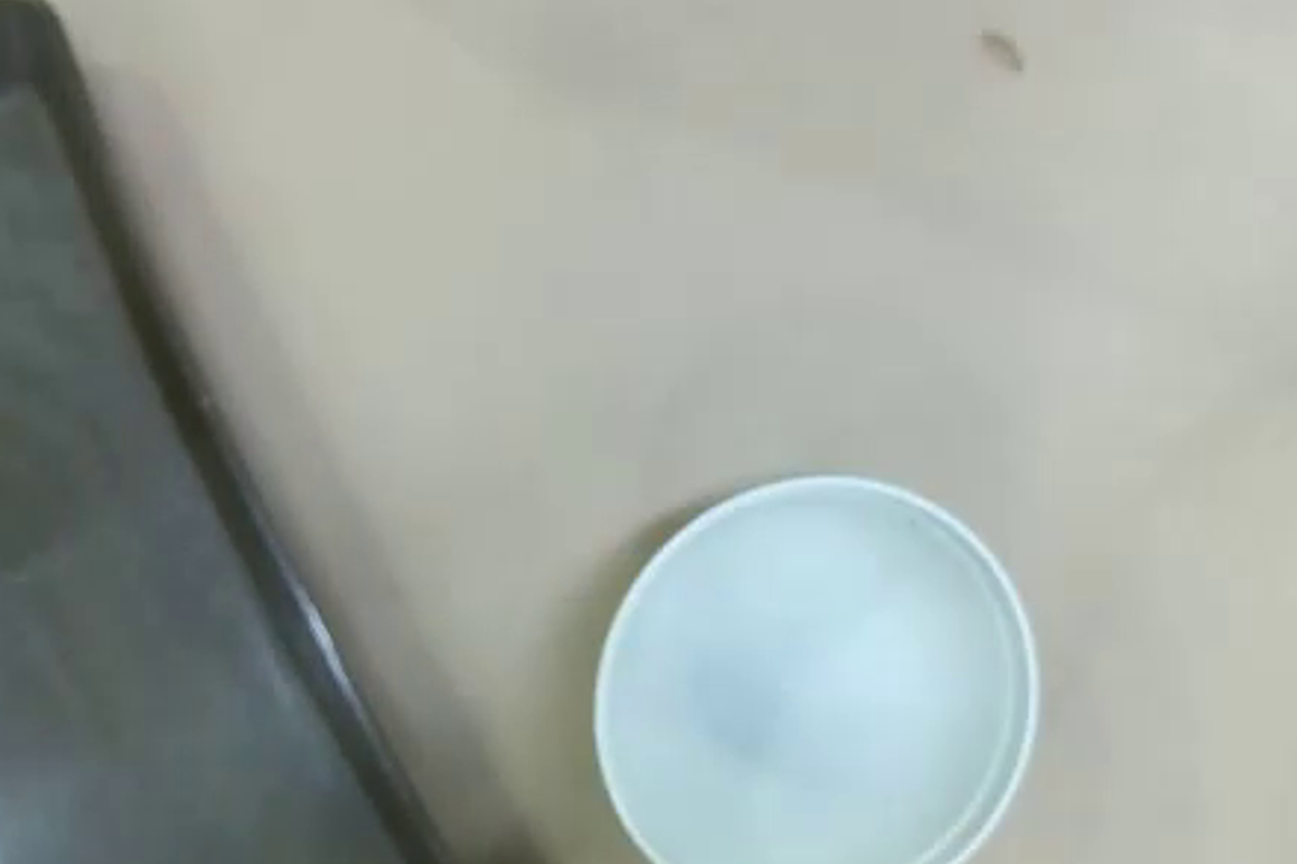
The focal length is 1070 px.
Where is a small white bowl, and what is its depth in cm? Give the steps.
Location: (820, 670)
Edge pixels: (596, 703), (1036, 703)
Apparent size = 1036 - 596 = 440 px
Physical size ≈ 12.0 cm
Distance from the camera = focal length · physical size / apparent size = 1070 · 12.0 / 440 = 29.2 cm
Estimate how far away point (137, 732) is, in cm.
28.4
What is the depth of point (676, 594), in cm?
28.3
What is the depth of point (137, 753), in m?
0.284
